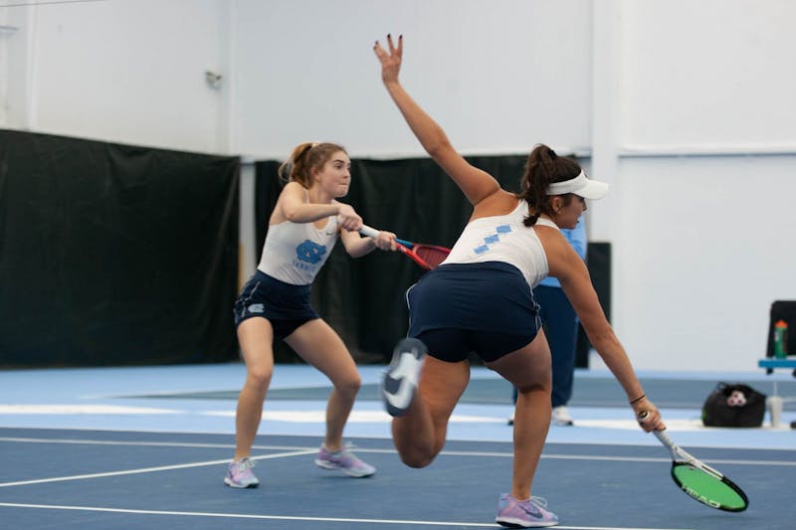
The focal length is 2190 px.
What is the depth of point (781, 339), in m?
16.022
